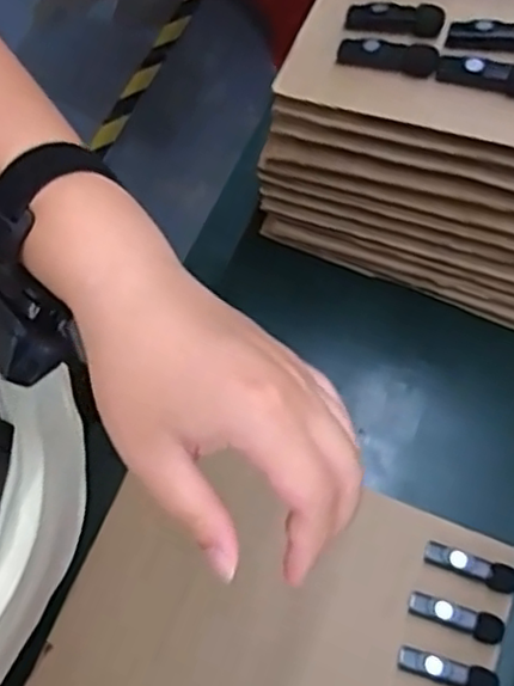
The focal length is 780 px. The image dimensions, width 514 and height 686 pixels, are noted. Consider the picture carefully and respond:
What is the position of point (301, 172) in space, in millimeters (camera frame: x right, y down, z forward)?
(33, -128, 585)

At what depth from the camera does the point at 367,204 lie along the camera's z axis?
0.591 meters

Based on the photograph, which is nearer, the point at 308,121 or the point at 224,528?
the point at 224,528

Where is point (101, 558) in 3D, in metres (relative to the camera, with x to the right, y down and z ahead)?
(-0.116, 0.160, 0.573)

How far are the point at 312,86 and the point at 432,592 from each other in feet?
1.194

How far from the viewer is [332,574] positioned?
575mm

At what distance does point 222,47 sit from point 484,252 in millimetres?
1271

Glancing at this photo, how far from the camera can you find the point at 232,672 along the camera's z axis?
1.805 ft

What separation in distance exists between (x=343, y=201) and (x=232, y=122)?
108.7cm

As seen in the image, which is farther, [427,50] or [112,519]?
[112,519]

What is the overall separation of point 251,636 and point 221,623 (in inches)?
0.91

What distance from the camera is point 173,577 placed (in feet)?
1.867

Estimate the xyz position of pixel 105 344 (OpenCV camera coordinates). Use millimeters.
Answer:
(-59, 1, 297)

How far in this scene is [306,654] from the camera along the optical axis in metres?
0.554

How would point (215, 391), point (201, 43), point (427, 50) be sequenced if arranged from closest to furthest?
point (215, 391)
point (427, 50)
point (201, 43)

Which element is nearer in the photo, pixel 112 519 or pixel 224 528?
pixel 224 528

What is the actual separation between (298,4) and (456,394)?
1.072 meters

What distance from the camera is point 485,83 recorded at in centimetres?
49.9

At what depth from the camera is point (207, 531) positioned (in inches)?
11.45

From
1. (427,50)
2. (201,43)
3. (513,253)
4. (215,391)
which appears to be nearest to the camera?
(215,391)

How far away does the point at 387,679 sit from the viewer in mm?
544

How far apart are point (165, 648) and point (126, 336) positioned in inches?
13.59

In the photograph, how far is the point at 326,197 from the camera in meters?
0.602
